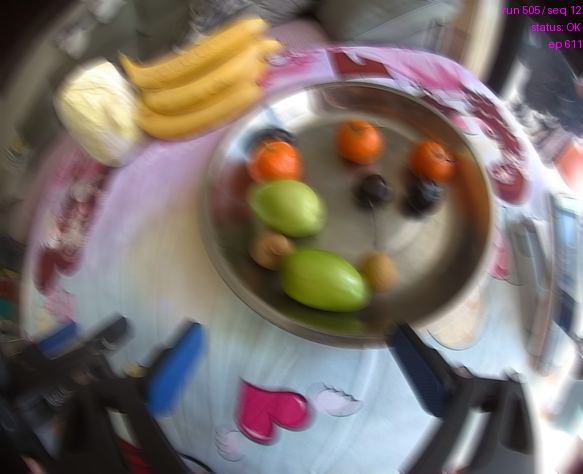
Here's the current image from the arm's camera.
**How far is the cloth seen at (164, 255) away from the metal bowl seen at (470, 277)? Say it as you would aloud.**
Twenty-five centimetres

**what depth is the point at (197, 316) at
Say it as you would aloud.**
Sixteen centimetres

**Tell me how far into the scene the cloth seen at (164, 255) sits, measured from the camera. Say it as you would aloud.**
Eighteen centimetres

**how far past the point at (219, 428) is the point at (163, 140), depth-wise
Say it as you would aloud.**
Ten centimetres

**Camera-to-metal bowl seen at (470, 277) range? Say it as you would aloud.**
Eleven centimetres

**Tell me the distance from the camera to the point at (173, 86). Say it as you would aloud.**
Eighteen centimetres

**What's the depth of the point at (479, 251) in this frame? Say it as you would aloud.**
Twelve centimetres

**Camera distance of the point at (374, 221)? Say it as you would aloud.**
Sixteen centimetres

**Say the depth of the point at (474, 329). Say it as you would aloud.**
Twelve centimetres

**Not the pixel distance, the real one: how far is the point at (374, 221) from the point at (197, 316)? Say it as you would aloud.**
Sixteen centimetres

